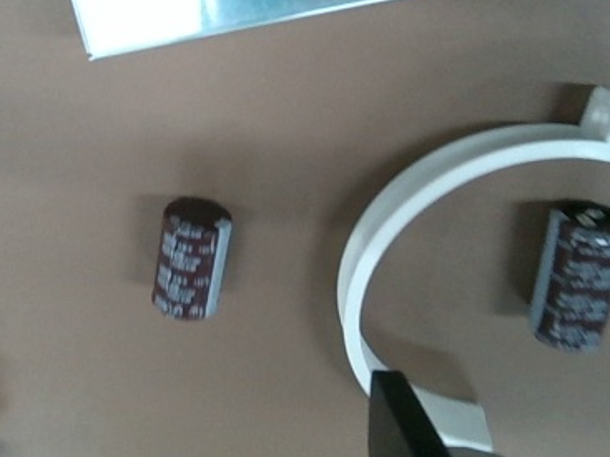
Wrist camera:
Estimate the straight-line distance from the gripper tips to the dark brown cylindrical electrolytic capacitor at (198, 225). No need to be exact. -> about 4 inches
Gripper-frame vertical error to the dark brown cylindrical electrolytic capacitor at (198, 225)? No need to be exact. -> up: 1 inch
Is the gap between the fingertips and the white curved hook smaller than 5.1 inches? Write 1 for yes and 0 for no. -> 0
